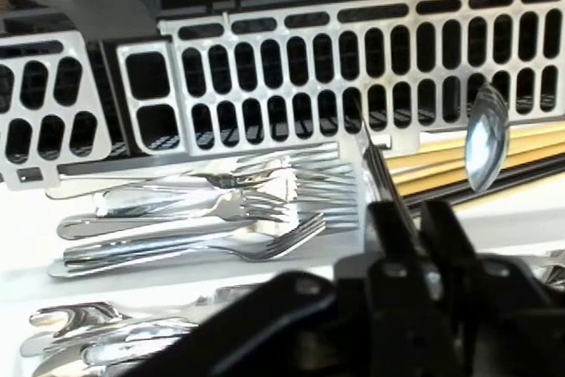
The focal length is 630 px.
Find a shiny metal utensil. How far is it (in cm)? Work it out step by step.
Location: (486, 133)
Edge pixels: (466, 136), (508, 141)
Apparent span = √((508 − 466)² + (141 − 136)²) = 42 px
Actual span ≈ 1.8 cm
Depth = focal length × actual span ÷ apparent span = 630 × 1.8 ÷ 42 = 27.0 cm
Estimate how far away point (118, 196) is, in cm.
44.7
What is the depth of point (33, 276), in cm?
44.8
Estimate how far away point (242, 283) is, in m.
0.441
